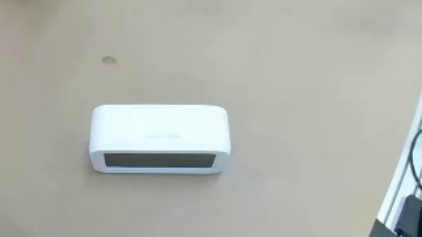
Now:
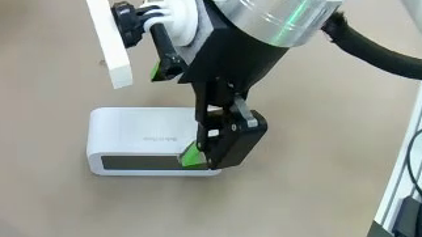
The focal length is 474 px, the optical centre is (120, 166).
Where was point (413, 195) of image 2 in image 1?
[416, 194]
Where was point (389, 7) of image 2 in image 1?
[393, 5]
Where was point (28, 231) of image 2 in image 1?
[30, 228]
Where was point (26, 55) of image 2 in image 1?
[29, 53]
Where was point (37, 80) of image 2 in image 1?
[39, 77]
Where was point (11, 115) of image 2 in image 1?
[13, 113]
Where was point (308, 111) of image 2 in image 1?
[311, 110]
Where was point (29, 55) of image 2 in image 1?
[32, 53]
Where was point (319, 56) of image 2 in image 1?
[322, 55]
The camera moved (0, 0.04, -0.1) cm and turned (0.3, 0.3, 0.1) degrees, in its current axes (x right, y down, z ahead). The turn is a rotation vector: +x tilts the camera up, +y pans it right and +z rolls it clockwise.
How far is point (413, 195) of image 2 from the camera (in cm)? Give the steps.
In image 1: (416, 194)
Lens distortion: too large to triangulate
Depth by eye ≈ 62.5 cm
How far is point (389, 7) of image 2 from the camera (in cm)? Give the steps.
In image 1: (393, 5)
Lens distortion: too large to triangulate
Depth by eye ≈ 57.2 cm
